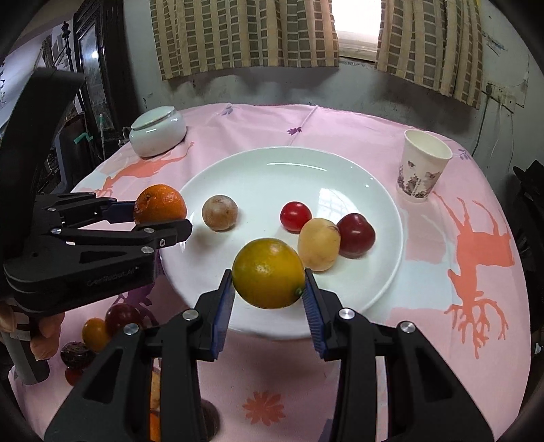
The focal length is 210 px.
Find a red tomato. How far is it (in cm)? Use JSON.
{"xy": [295, 214], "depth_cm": 20.8}
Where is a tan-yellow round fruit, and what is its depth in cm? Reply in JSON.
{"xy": [269, 278], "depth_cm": 9.7}
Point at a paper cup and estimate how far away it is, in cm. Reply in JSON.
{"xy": [425, 155], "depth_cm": 18.2}
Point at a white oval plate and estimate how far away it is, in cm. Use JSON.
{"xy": [267, 178], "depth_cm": 28.5}
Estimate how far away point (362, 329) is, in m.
0.063
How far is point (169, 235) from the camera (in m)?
0.133
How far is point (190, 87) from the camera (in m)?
0.952
